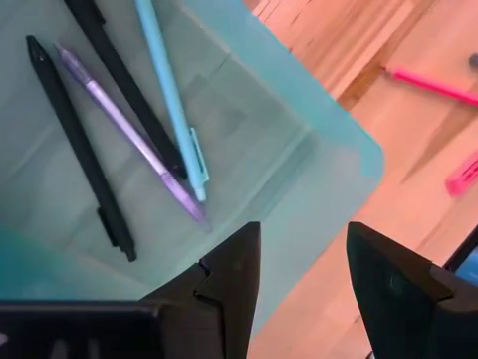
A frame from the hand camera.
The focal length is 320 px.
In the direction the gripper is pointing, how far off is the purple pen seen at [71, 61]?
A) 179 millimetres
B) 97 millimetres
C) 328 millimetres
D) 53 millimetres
B
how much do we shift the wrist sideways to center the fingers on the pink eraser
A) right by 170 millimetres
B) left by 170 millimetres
A
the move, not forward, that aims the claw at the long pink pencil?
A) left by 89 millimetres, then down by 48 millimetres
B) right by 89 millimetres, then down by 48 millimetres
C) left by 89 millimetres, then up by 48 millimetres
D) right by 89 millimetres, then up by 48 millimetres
D
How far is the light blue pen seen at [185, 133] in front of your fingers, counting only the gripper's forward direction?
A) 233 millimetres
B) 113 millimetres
B
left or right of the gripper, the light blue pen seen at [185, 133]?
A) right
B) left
B
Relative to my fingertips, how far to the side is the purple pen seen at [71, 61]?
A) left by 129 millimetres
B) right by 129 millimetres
A
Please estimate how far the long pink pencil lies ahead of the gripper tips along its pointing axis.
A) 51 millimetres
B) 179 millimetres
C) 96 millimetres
B
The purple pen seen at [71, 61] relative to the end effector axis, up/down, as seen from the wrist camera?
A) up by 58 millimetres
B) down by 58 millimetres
A
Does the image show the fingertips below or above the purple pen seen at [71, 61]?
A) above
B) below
B
